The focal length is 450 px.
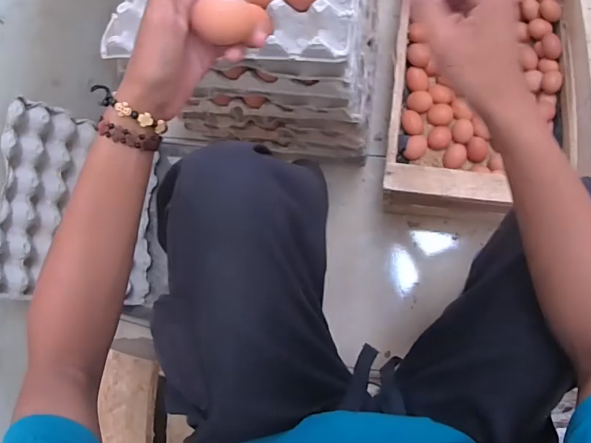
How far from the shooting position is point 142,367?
0.663m

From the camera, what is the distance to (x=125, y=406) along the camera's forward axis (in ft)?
2.203

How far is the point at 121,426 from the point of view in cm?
66.2

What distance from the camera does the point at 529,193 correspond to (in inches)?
11.59

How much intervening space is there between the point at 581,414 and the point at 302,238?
291 millimetres

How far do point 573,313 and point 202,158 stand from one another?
32.7 centimetres

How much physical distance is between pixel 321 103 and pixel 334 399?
35.5cm

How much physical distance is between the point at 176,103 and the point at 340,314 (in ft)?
1.858

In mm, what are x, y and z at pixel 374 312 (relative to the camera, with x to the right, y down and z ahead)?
(140, 166, 795)

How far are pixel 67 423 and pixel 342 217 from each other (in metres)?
0.634

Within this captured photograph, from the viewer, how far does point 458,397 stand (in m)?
0.412

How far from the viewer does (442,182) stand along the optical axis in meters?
0.612

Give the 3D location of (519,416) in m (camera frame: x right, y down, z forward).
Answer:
(0.208, 0.196, 0.366)

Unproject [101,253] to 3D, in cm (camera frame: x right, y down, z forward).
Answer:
(-14.5, 2.8, 31.9)

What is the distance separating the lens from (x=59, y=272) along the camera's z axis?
31.2 cm

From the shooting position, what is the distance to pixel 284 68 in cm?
48.6

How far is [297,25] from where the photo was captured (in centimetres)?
45.3

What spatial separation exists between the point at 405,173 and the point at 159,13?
0.448 meters
